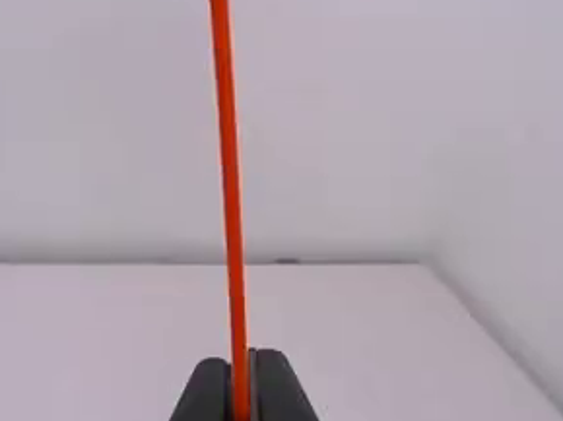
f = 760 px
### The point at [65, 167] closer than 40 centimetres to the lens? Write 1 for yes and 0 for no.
0

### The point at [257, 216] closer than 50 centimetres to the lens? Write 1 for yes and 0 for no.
0

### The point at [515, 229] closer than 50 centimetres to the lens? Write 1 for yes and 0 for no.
0

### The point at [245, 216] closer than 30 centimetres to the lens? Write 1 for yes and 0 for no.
0

